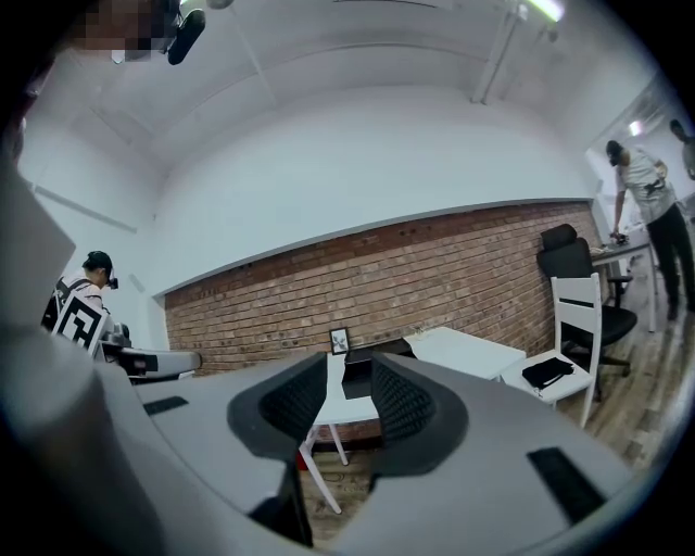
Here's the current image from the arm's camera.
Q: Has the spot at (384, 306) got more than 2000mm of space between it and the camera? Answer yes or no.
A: no
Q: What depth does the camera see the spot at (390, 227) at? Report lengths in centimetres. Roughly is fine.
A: About 101cm from the camera.
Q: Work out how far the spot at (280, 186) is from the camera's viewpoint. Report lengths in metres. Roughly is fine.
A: Its depth is about 0.98m.
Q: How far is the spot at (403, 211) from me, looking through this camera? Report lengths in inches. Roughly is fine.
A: It's about 34in away.
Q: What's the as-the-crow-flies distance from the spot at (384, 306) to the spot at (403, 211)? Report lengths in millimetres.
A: That's roughly 559mm.
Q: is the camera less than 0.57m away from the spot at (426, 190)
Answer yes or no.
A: no
